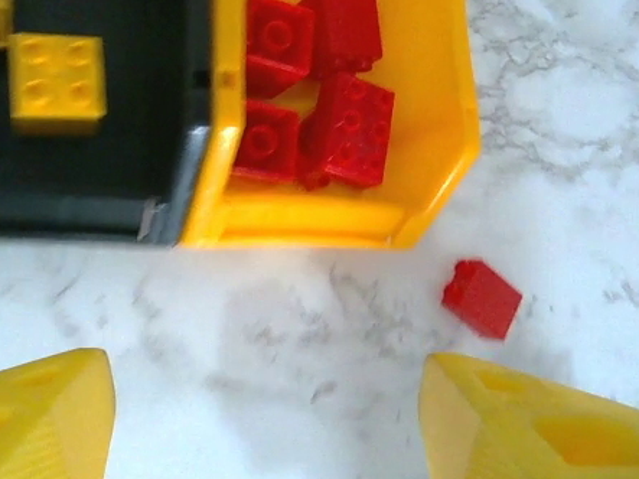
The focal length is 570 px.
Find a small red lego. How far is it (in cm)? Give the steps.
Position in the image: (281, 26)
Edges: (280, 0), (280, 93)
Size in pixels = 93 - 0 = 93 px
True size ~ 4.2 cm
Depth = focal length * true size / size in pixels = 570 * 4.2 / 93 = 25.7 cm
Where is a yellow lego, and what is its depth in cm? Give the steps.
Position in the image: (56, 69)
Edges: (10, 83), (103, 83)
Size in pixels = 103 - 10 = 93 px
True size ~ 3.4 cm
Depth = focal length * true size / size in pixels = 570 * 3.4 / 93 = 20.8 cm
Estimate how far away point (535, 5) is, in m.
0.388
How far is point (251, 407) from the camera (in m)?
0.272
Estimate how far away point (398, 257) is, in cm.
31.6
